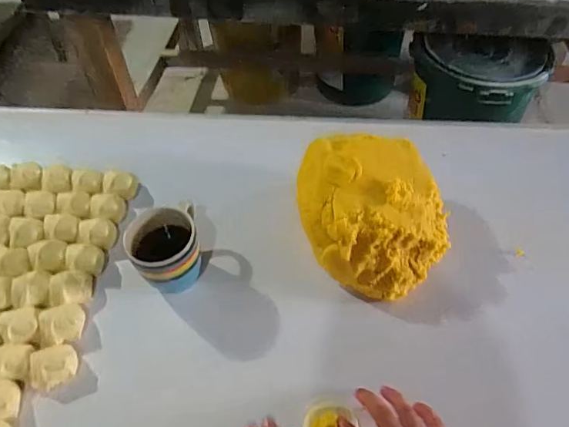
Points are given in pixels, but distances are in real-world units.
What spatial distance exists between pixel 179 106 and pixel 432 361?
2036mm

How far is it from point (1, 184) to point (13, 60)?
1826 millimetres

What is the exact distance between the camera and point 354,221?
1.874 ft

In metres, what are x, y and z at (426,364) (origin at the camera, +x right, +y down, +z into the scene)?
(0.190, 0.198, 0.587)

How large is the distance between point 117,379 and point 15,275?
7.73 inches

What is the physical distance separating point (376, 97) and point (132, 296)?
1.629 metres

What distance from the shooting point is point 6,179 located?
72.4 centimetres

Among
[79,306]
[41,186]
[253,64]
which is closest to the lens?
[79,306]

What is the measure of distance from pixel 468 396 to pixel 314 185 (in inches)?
13.10

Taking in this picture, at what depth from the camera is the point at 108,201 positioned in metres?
0.687

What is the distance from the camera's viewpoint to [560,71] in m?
1.854

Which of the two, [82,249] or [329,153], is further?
[82,249]

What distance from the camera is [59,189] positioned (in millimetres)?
716

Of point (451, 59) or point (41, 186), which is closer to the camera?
point (41, 186)

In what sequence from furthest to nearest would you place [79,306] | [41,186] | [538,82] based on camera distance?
1. [538,82]
2. [41,186]
3. [79,306]

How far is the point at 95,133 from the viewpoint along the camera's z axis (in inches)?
32.86

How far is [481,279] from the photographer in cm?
63.6

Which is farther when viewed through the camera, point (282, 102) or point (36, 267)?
point (282, 102)

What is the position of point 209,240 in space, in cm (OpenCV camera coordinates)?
(-10.8, 3.9, 68.0)

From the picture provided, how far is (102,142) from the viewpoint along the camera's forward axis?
841mm

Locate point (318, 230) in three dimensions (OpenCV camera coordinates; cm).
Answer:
(4.8, 2.2, 60.0)

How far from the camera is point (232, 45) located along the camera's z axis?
2028mm

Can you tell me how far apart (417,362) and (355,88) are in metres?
1.626
